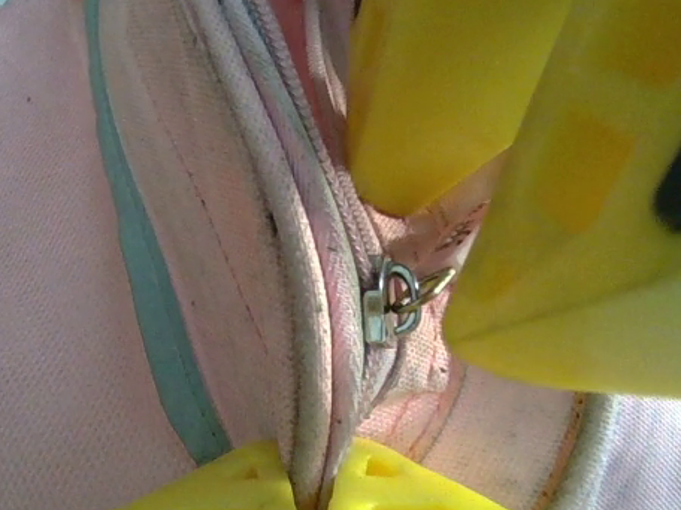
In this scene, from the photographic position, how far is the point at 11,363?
13.7 centimetres

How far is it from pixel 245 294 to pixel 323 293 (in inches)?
0.74

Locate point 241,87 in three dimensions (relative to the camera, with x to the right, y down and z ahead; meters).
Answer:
(-0.015, -0.025, 0.086)

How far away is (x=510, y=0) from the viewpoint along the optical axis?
10.1 centimetres

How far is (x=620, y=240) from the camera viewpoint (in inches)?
2.02

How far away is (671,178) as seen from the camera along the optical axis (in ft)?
0.154

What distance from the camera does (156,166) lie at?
11.4 cm

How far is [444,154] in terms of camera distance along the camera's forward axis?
4.53 inches

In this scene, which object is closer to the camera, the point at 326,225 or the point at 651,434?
the point at 326,225

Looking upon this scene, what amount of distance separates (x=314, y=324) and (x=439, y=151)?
5.1cm

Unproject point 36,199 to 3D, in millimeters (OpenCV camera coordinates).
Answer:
(-88, -16, 163)

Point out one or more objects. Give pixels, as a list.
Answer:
- metal slider (397,296)

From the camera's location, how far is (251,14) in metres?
0.091

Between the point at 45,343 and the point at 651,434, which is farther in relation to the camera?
the point at 45,343

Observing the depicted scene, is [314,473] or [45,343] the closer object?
[314,473]

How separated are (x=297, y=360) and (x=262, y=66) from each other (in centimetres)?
4.4

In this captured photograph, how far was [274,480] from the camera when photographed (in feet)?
0.251

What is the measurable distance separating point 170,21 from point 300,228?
0.048 meters
